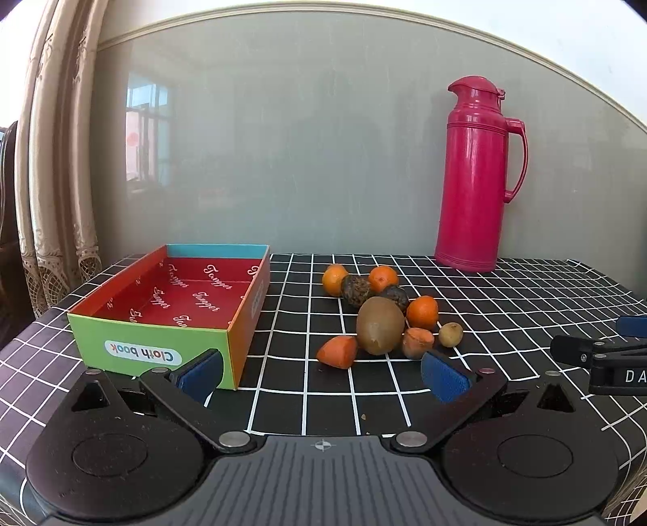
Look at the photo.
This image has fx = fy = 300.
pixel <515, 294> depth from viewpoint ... 43.7 cm
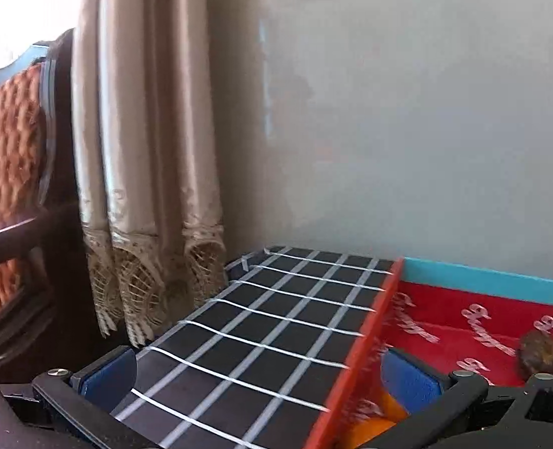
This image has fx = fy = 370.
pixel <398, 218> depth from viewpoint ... 48.3 cm
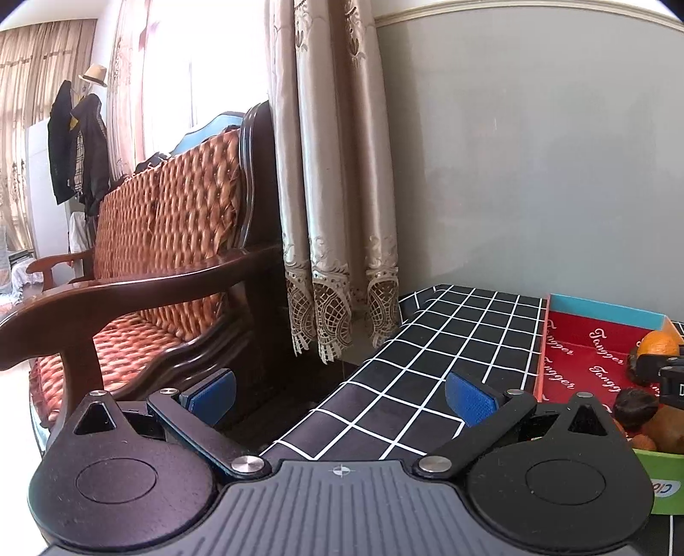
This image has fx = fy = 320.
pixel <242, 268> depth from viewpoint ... 55.7 cm
